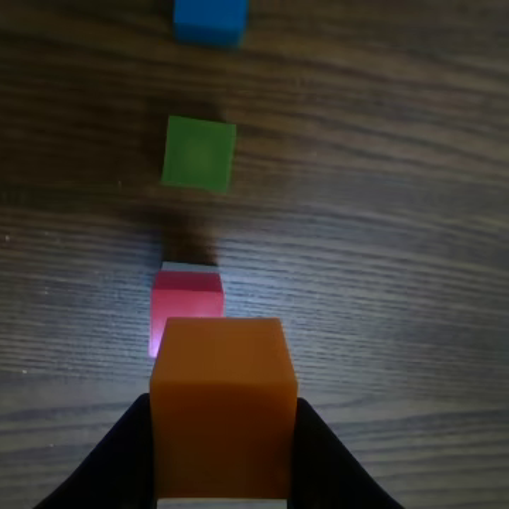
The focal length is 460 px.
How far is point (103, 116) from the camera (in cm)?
19.3
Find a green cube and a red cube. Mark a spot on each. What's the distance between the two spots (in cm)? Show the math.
Green cube: at (197, 150), depth: about 17.3 cm
Red cube: at (185, 299), depth: about 16.2 cm
Difference in the image plane: about 5.5 cm
Depth difference = 17.3 - 16.2 = 1.1 cm
Total distance = sqrt(difference in the image plane^2 + depth difference^2) = sqrt(5.5^2 + 1.1^2) = 5.6 cm
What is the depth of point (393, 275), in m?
0.217
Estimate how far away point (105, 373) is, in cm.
21.9
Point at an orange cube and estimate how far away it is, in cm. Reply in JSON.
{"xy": [222, 400], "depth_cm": 8.1}
